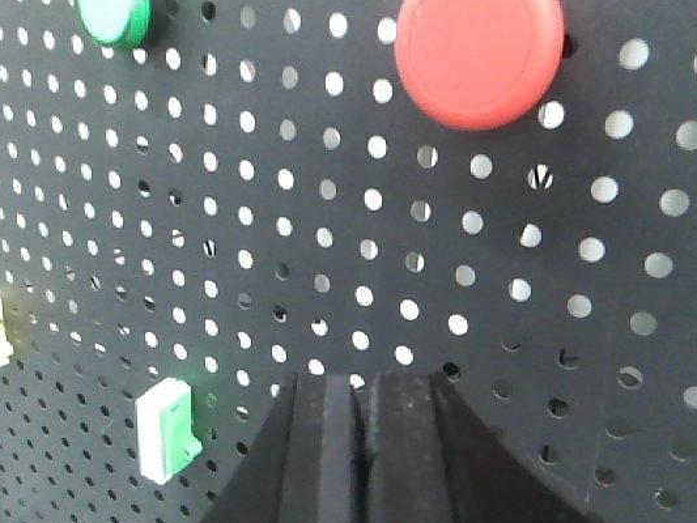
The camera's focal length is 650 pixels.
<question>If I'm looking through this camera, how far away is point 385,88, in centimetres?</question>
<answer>19.3 centimetres</answer>
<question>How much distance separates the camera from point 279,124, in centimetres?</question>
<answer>21.6 centimetres</answer>
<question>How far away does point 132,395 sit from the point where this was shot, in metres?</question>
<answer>0.294 metres</answer>
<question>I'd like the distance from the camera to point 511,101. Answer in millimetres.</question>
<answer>155 millimetres</answer>
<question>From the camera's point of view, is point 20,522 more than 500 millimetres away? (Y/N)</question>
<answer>N</answer>
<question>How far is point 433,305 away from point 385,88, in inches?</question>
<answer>2.7 inches</answer>
